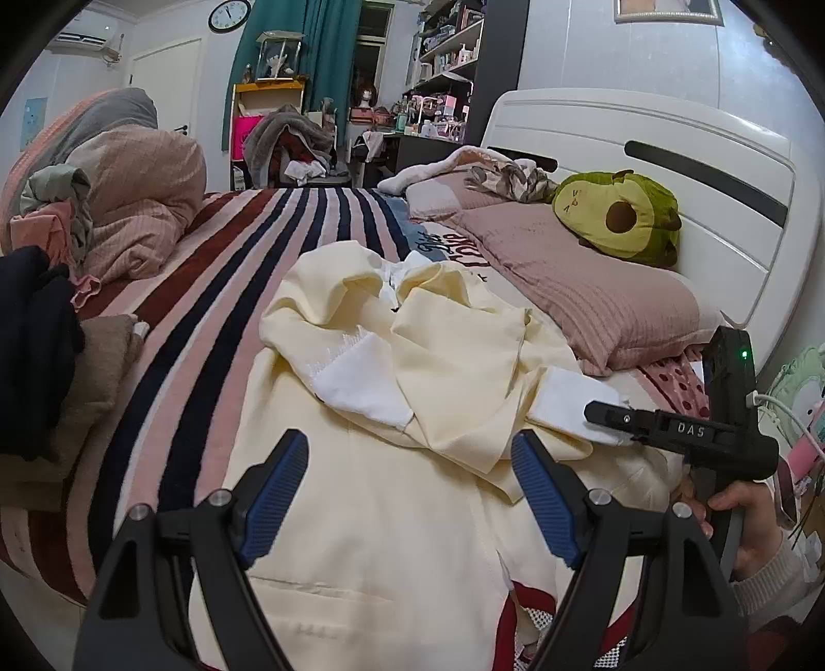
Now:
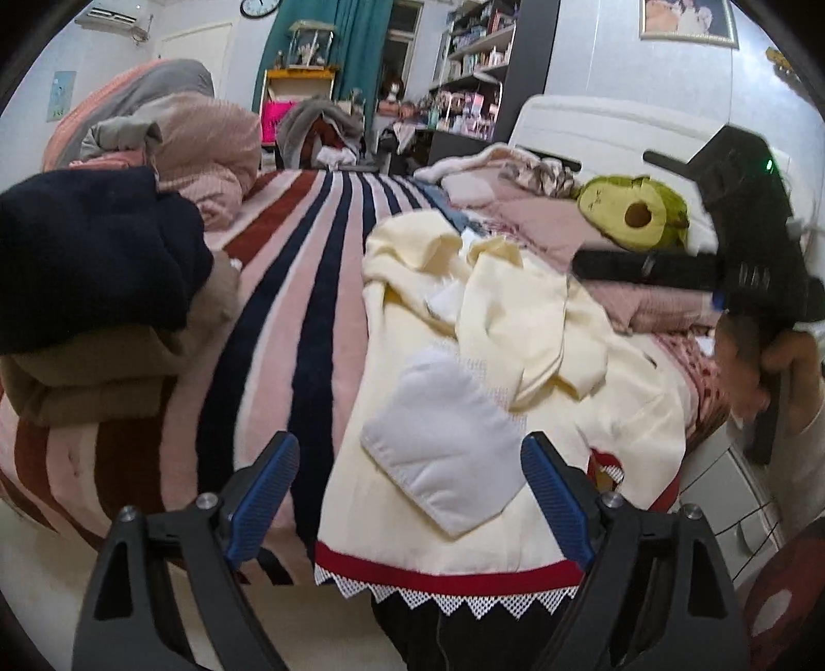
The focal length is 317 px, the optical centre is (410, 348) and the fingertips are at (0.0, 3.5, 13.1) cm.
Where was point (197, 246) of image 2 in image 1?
[56, 351]
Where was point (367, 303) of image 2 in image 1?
[249, 380]
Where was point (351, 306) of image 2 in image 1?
[240, 380]
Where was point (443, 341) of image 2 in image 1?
[333, 428]
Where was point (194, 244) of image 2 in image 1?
[52, 350]
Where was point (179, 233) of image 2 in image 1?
[40, 339]
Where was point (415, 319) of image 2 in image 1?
[306, 396]
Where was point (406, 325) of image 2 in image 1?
[290, 407]
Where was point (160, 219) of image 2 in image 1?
[28, 322]
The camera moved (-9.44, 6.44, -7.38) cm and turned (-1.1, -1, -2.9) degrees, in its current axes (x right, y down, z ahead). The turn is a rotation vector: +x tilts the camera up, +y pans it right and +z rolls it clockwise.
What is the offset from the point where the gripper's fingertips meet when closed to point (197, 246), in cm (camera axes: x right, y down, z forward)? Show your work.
Same point in image 1: (56, 351)
Lens distortion: too large to triangulate
Depth by eye ≈ 19.9 cm
Right of the camera ≈ -16.8 cm
Down from the camera ≈ -8.0 cm
From the fingertips = (right, down, depth) − fingertips = (-16.8, -8.0, 19.9) − (0.0, 3.5, 13.1) = (-16.8, -11.5, 6.8) cm
Between the fingers? no
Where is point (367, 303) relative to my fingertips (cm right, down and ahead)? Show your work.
Same point in image 1: (249, 380)
Lens distortion: too large to triangulate
Depth by eye ≈ 32.9 cm
Right of the camera = (x − centre x) × depth ÷ focal length = (367 − 410) × 32.9 ÷ 317 = -4.5 cm
Down from the camera = (y − centre y) × depth ÷ focal length = (303 − 348) × 32.9 ÷ 317 = -4.7 cm
From the fingertips = (right, down, depth) − fingertips = (-4.5, -4.7, 32.9) − (0.0, 3.5, 13.1) = (-4.5, -8.2, 19.8) cm
Between the fingers? no
